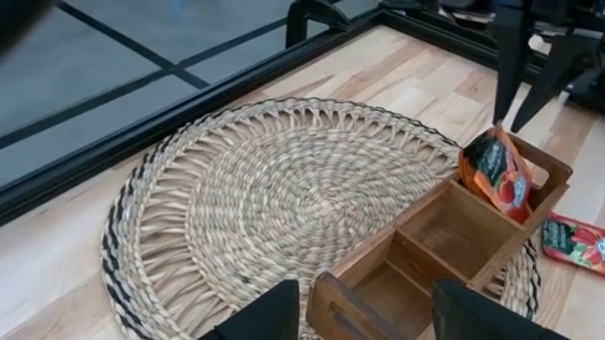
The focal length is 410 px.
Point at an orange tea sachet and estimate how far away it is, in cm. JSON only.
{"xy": [494, 168], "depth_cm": 33.4}
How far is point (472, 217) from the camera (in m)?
0.334
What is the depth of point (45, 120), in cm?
171.5
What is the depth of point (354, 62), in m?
0.568
